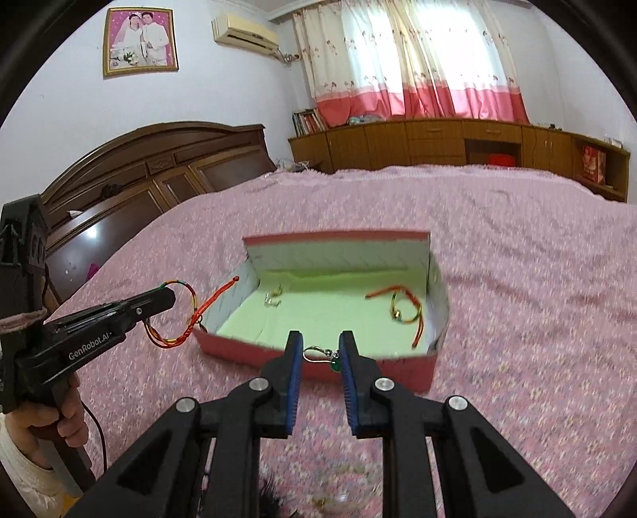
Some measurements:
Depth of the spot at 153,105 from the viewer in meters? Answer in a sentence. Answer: The spot at 153,105 lies at roughly 0.907 m from the camera.
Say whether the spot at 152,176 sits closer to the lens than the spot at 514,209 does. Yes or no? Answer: No
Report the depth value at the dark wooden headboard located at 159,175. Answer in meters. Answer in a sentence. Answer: The camera sees the dark wooden headboard located at 159,175 at a depth of 0.998 m.
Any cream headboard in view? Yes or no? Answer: No
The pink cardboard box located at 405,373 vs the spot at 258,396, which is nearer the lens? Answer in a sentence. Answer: Between the spot at 258,396 and the pink cardboard box located at 405,373, the nearer to the camera turns out to be the spot at 258,396.
